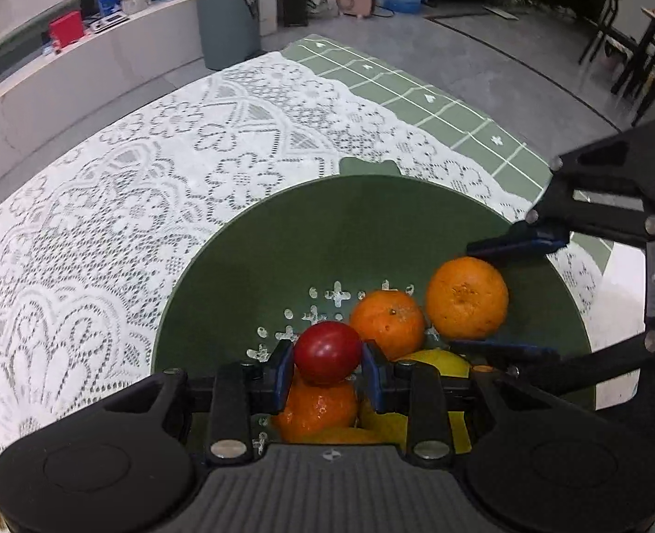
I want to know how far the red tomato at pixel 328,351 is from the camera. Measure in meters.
About 0.148 metres from the camera.
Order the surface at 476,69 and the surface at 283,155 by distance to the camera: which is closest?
The surface at 283,155, by the look of it.
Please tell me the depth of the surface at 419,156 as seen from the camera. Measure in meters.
Somewhere near 0.312 metres.
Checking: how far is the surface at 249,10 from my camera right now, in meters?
Its depth is about 1.023 metres.
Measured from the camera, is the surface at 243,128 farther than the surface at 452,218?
yes
